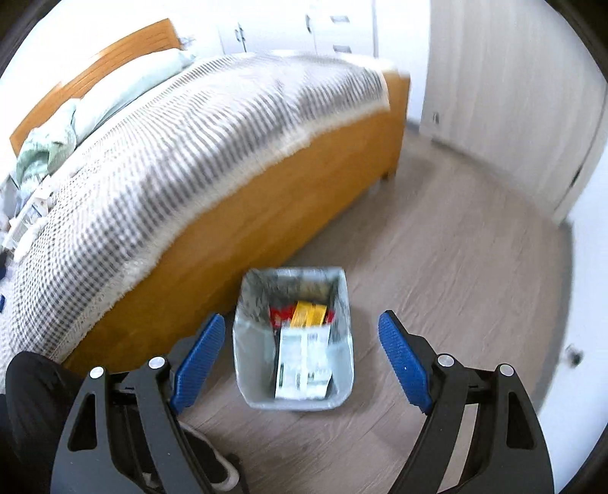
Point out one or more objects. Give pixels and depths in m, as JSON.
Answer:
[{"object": "bed", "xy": [190, 125], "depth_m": 0.334}, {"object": "bin", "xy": [295, 342], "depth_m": 0.517}]

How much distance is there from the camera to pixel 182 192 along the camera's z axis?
0.297 m

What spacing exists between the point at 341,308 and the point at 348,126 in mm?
385

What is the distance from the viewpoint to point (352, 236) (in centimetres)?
72.1

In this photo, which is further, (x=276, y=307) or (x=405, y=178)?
(x=405, y=178)

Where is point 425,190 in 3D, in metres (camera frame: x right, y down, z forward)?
(0.474, -0.241, 0.795)

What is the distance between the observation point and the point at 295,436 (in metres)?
0.437

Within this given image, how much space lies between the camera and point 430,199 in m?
0.766

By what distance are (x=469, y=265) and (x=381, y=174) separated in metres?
0.436

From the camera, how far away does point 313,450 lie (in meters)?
0.412

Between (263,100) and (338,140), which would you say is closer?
(263,100)

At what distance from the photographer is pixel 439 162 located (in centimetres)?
87.9

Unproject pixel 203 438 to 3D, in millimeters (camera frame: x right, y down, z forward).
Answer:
(-256, 483, 421)

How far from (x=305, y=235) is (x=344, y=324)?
0.300 meters

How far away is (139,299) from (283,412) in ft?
1.360

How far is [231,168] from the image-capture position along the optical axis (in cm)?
33.1

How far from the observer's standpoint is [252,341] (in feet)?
1.478

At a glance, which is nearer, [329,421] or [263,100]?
[263,100]
